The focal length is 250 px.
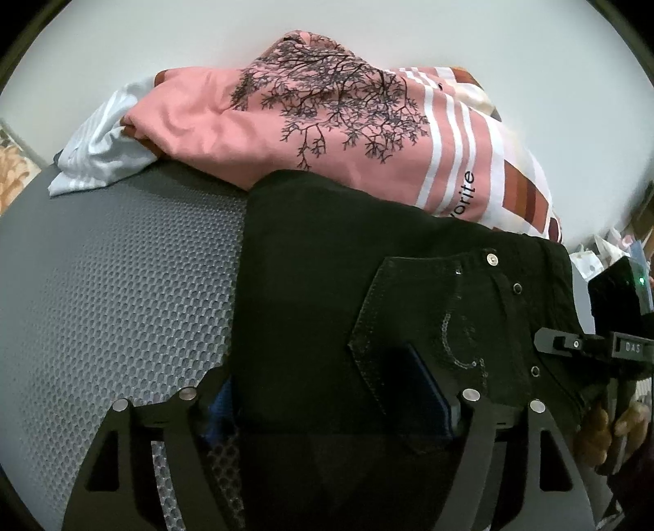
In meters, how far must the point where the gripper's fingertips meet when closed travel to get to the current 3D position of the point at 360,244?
0.06

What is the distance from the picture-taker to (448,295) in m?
0.13

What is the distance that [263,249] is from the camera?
120 mm

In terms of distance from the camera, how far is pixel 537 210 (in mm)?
235

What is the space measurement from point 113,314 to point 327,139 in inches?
7.08

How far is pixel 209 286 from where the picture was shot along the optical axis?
141 mm

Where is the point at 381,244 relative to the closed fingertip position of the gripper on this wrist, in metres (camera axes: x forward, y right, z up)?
(0.008, 0.030, 0.053)

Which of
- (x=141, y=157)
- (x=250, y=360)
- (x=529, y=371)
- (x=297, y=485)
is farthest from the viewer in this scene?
(x=141, y=157)

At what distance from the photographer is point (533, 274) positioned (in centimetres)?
15.0

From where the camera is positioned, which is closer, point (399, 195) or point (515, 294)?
point (515, 294)

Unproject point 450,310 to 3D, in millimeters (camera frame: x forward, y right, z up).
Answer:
(129, 68, -19)

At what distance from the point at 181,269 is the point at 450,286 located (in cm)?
16.7

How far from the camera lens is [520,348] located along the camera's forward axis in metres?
0.13

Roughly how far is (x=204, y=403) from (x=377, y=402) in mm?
69

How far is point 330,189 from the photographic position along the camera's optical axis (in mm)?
152

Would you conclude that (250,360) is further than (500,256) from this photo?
No

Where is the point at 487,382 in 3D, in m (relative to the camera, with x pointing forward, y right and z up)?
(0.110, 0.088, -0.059)

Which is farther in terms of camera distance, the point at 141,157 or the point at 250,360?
the point at 141,157

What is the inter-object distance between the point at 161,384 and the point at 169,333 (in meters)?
0.03

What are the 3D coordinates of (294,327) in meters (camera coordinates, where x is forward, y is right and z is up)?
(0.104, -0.014, -0.021)

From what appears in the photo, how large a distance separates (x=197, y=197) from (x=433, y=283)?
19.4cm

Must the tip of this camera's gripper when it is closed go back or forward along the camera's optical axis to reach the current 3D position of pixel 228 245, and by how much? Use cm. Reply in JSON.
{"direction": "forward", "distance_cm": 3.5}

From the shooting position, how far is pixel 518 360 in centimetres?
12.4

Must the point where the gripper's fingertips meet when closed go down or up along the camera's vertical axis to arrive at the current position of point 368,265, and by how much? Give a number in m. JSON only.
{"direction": "up", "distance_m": 0.040}

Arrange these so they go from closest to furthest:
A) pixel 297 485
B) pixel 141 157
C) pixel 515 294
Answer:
pixel 297 485
pixel 515 294
pixel 141 157

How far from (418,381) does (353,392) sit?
0.03 m

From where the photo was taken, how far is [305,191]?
0.478 feet
